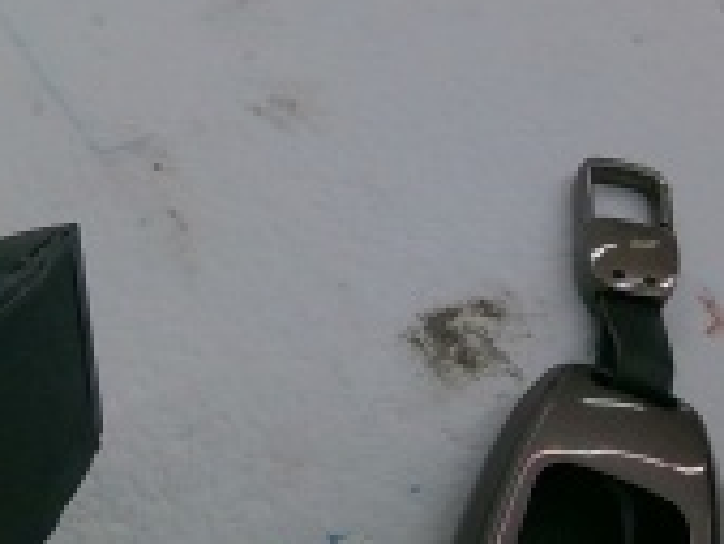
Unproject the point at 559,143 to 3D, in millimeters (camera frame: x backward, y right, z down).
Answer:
(-225, 49, -32)

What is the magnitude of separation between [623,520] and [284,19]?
153mm

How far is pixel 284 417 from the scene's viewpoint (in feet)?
0.56

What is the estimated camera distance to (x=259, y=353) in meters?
0.18

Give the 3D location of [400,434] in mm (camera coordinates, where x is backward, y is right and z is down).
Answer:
(-171, 7, 29)

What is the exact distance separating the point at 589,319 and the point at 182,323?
0.08 meters

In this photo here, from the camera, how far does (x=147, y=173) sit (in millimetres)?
204

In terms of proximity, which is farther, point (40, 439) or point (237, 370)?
point (237, 370)

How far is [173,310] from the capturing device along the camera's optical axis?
18.2cm

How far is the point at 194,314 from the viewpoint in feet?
0.60

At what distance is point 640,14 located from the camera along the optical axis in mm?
264

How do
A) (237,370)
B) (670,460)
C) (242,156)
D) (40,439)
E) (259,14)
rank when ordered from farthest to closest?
(259,14)
(242,156)
(237,370)
(670,460)
(40,439)

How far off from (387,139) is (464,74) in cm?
3.4

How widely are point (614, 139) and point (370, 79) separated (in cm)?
6.3

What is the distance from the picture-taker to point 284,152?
213mm

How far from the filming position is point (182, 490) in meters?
0.16

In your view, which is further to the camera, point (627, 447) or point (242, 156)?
point (242, 156)

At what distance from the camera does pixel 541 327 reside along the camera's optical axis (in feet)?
0.62

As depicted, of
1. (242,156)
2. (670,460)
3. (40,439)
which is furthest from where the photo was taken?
(242,156)

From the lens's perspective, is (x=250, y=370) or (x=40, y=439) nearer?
(x=40, y=439)

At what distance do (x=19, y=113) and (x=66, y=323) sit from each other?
0.14m

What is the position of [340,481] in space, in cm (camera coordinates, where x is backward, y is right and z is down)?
(-16.5, -0.3, 3.6)
